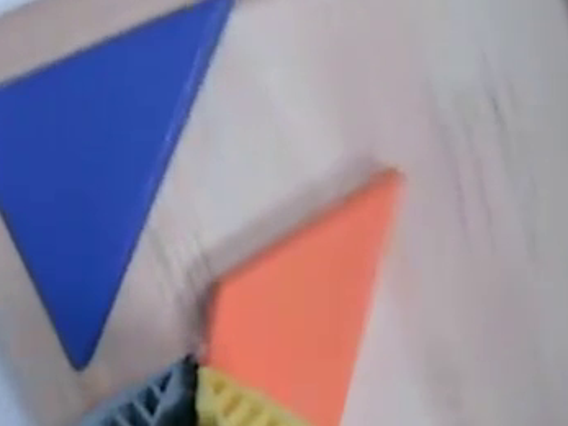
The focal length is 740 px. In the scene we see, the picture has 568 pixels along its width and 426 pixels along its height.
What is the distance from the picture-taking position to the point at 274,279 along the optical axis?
126 mm

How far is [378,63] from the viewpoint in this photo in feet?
0.411

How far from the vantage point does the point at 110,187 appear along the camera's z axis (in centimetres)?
11.7

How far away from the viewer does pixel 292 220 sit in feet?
0.417

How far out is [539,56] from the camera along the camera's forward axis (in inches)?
4.98

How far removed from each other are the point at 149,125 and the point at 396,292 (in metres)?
0.051

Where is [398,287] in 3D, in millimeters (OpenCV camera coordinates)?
(20, 13, 130)

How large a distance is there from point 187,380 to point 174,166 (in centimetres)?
3.6

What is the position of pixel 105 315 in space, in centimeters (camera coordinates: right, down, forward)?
(-3.0, 1.7, 12.2)

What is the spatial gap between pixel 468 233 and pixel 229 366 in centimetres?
4.7

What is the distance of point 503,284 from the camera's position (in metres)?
0.130

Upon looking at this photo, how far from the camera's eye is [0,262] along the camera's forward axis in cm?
11.9

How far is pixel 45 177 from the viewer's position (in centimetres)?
11.6

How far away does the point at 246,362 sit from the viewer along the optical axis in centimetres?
12.7

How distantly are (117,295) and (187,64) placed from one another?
0.134 ft

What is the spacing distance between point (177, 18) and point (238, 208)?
3.2cm

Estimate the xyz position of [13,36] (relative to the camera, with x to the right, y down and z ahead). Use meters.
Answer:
(-0.042, -0.027, 0.115)

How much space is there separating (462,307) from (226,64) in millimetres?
58
